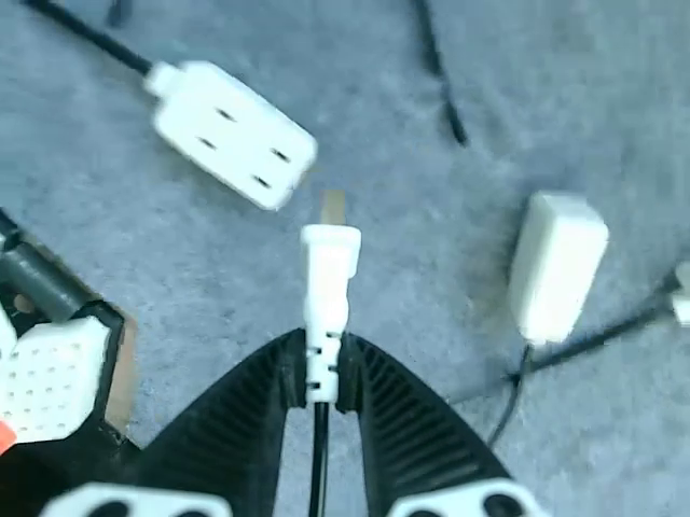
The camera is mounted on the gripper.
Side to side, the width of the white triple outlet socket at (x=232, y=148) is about 0.03 meters.
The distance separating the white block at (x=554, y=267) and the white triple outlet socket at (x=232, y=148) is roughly 0.12 meters.
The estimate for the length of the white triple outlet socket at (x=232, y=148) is 0.06 meters.
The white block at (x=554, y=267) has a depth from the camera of 0.17 meters.
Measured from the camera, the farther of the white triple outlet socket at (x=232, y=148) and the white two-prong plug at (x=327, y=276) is the white triple outlet socket.
